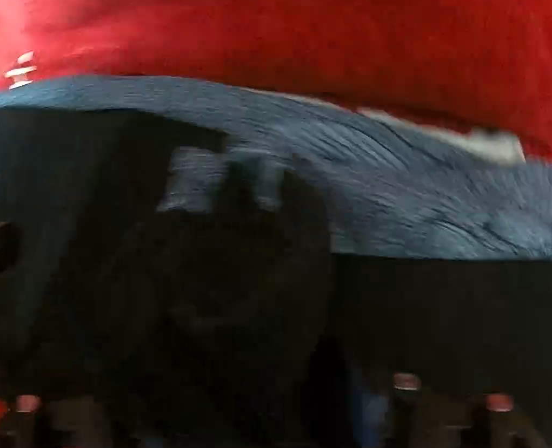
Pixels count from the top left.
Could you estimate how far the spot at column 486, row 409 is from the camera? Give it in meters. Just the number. 0.064
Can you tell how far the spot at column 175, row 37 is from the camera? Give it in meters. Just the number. 0.210
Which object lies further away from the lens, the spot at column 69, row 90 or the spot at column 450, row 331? spot at column 69, row 90
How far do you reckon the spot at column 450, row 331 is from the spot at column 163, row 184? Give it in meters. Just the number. 0.157
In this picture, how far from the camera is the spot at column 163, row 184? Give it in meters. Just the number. 0.162
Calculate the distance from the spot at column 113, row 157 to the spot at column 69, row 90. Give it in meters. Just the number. 0.088
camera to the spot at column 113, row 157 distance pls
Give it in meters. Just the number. 0.171
